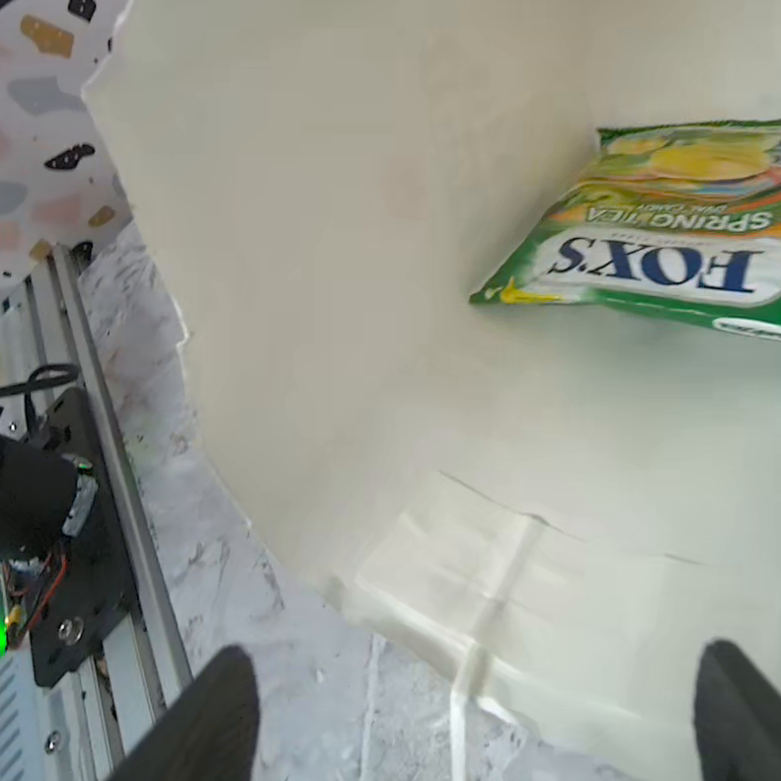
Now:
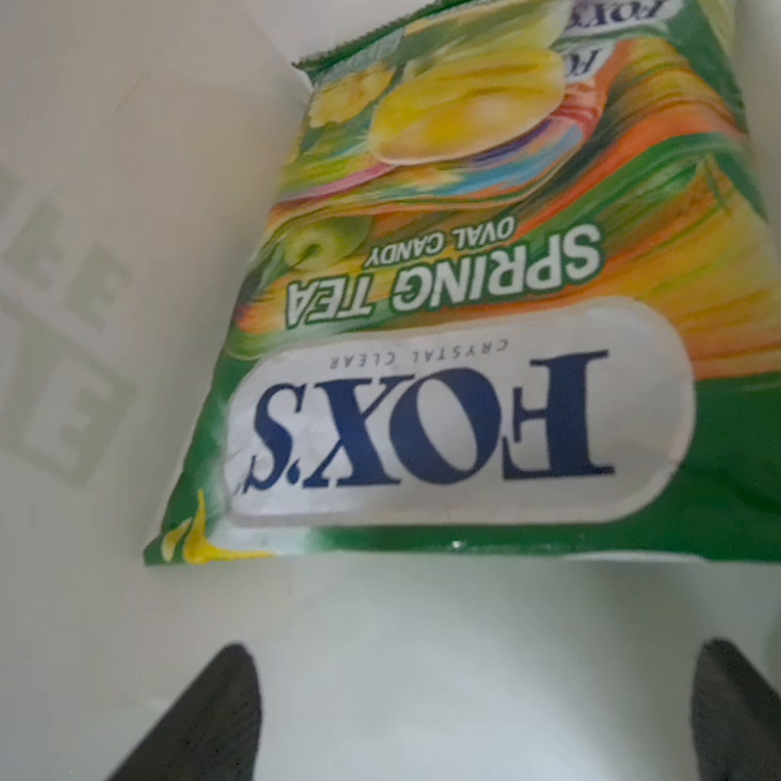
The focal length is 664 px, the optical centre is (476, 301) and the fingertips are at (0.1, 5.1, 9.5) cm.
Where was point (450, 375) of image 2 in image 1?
[679, 248]
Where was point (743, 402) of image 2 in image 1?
out of view
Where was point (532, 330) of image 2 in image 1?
[725, 241]
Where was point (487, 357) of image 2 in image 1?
[700, 246]
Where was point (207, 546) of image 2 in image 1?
[517, 293]
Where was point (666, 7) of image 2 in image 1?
out of view
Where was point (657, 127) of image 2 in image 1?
out of view
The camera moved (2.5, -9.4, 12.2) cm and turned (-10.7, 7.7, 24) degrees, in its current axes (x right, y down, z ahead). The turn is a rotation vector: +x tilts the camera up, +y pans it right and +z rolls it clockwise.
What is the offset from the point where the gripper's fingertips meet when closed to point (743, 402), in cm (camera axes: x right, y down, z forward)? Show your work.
In image 1: out of view, so can't triangulate
Estimated depth ≈ 10.9 cm
Right of the camera ≈ 4.4 cm
Down from the camera ≈ 1.5 cm
From the fingertips = (right, down, depth) − fingertips = (4.4, 1.5, 10.9) − (0.1, 5.1, 9.5) = (4.3, -3.6, 1.4) cm
Would the fingertips close on that exact spot? no
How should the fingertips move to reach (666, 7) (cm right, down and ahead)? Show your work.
In image 1: out of view, so can't triangulate
Estimated depth ≈ 14.8 cm
Right of the camera ≈ 4.3 cm
Down from the camera ≈ -6.1 cm
From the fingertips = (right, down, depth) − fingertips = (4.3, -6.1, 14.8) − (0.1, 5.1, 9.5) = (4.2, -11.2, 5.3) cm
Would the fingertips close on that exact spot? no
